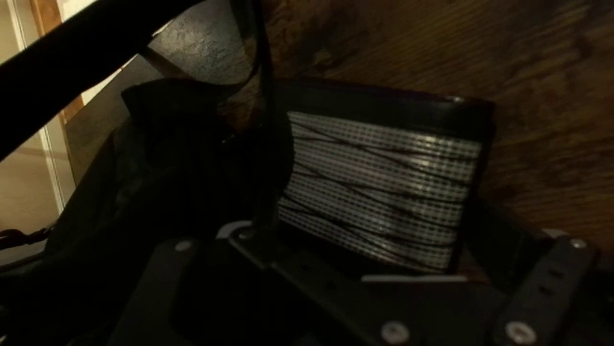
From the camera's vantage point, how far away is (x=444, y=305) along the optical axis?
8.7 cm

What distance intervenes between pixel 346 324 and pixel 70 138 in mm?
518

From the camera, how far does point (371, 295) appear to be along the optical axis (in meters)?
0.079

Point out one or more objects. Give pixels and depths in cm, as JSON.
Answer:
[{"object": "black strap", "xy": [87, 57], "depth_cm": 22.4}]

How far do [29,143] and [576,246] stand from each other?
10.258 ft

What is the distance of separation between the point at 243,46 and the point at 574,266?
0.703ft

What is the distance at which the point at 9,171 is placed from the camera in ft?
7.700

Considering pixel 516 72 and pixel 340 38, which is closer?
pixel 516 72

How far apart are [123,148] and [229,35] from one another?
10.8 cm

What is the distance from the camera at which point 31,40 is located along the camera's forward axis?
7.355ft

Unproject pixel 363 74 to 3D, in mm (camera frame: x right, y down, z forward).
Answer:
(28, -52, 184)

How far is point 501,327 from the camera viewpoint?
0.072m

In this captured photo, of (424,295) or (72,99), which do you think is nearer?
(424,295)

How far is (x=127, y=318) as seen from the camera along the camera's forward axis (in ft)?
0.262

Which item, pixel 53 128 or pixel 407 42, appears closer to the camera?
pixel 407 42

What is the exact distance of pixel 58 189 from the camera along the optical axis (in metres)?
2.506

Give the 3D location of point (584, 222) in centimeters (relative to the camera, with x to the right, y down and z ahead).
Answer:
(10.5, 1.9, 13.4)

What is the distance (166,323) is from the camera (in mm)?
78
